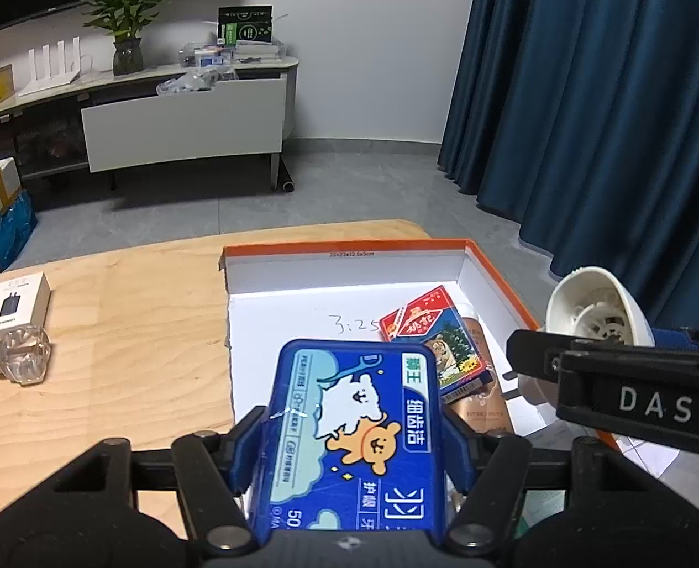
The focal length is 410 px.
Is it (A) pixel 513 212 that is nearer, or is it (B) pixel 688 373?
(B) pixel 688 373

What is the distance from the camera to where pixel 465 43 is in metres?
1.415

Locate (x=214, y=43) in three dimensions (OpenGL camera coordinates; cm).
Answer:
(-49.5, 89.7, -128.4)

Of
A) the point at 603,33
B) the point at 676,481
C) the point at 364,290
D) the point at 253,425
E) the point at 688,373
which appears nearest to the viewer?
the point at 688,373

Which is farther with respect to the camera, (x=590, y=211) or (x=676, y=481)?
(x=590, y=211)

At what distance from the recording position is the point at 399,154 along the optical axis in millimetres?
1835

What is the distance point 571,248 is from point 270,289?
3.455 feet

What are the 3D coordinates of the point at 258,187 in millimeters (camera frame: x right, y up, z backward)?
(-316, 341, -1401)

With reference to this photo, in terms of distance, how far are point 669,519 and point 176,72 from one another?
135.6cm

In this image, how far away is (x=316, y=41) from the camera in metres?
1.425

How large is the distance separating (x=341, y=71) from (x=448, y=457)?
5.557 ft

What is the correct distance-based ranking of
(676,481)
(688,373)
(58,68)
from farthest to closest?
(58,68)
(676,481)
(688,373)

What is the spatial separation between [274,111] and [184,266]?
0.885 meters

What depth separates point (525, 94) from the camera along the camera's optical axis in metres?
1.200

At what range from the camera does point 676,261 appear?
2.652 feet

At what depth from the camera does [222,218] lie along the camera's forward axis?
1219 mm

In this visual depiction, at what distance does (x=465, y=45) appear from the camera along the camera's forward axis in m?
1.415

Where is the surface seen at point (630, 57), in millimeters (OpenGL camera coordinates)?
(727, 618, -777)

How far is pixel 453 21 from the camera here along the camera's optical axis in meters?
1.448

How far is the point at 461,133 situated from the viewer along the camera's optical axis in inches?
61.98

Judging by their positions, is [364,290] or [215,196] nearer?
[364,290]

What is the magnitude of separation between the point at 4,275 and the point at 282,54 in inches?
50.25

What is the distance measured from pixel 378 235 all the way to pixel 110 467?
41.4 cm
